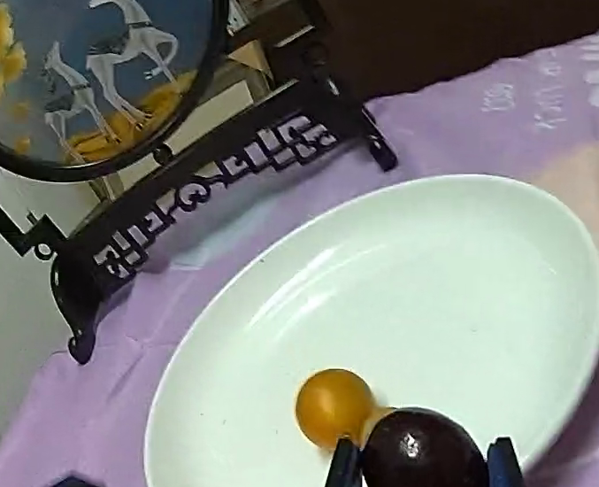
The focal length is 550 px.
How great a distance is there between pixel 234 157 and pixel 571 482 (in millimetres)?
453

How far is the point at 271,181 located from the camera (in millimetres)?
597

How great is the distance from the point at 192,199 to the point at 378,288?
29.8cm

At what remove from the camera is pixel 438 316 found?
28.0 centimetres

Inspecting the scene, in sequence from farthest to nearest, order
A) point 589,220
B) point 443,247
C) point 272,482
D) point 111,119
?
point 111,119 → point 443,247 → point 589,220 → point 272,482

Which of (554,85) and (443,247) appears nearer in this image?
(443,247)

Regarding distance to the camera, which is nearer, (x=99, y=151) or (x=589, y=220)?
(x=589, y=220)

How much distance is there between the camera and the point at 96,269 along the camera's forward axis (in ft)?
1.964

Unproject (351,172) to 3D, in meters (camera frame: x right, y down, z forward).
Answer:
(0.049, -0.068, 0.520)

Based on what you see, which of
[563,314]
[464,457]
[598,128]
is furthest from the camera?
[598,128]

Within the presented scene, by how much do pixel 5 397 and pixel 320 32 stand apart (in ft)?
4.101

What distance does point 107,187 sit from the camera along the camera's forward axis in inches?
62.23

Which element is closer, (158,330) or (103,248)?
(158,330)

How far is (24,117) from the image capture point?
49.7 centimetres

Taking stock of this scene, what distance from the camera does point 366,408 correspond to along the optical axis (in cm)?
22.7

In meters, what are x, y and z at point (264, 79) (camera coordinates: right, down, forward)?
(-0.092, -0.382, 1.239)

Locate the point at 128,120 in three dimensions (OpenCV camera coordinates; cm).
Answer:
(-17.3, -12.3, 51.7)

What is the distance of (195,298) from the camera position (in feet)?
1.612

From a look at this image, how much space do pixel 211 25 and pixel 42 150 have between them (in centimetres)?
20.9

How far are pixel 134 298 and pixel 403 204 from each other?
331 mm

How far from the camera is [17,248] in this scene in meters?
0.563

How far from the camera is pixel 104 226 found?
22.50 inches

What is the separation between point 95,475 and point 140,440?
0.152 feet
